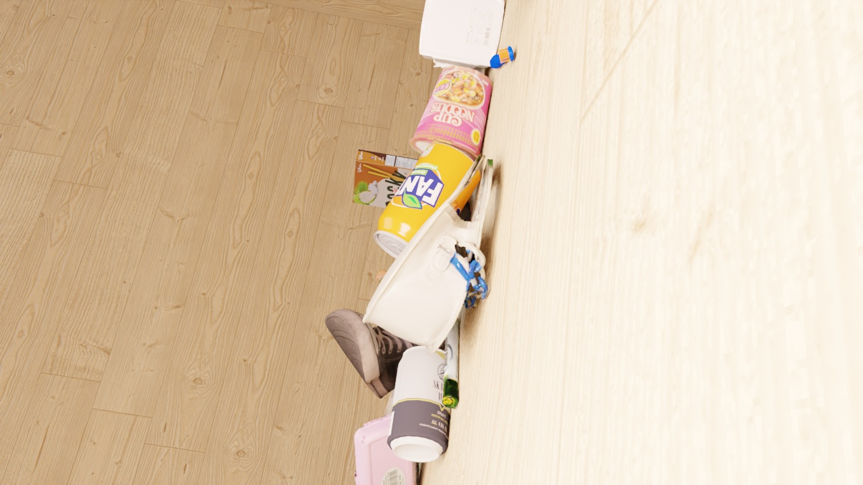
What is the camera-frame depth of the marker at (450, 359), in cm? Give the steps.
Opposite edges: (453, 325), (453, 408)
Physical size across the line of sight ≈ 9.3 cm
Size in the image = 408 − 325 = 83 px
Focal length ≈ 620 px
Distance from the camera = focal length × physical size ÷ size in the image = 620 × 9.3 ÷ 83 = 69.5 cm
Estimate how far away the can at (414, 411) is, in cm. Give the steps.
Opposite edges: (424, 346), (409, 461)
Physical size across the line of sight ≈ 12.9 cm
Size in the image = √((424 − 409)² + (461 − 346)²) = 116 px
Distance from the camera = focal length × physical size ÷ size in the image = 620 × 12.9 ÷ 116 = 68.9 cm
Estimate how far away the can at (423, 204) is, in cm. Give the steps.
Opposite edges: (463, 152), (390, 255)
Physical size across the line of sight ≈ 15.5 cm
Size in the image = √((463 − 390)² + (255 − 152)²) = 126 px
Distance from the camera = focal length × physical size ÷ size in the image = 620 × 15.5 ÷ 126 = 76.3 cm
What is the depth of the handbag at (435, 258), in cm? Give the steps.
Opposite edges: (491, 160), (365, 323)
Physical size across the line of sight ≈ 20.6 cm
Size in the image = √((491 − 365)² + (323 − 160)²) = 206 px
Distance from the camera = focal length × physical size ÷ size in the image = 620 × 20.6 ÷ 206 = 62.0 cm
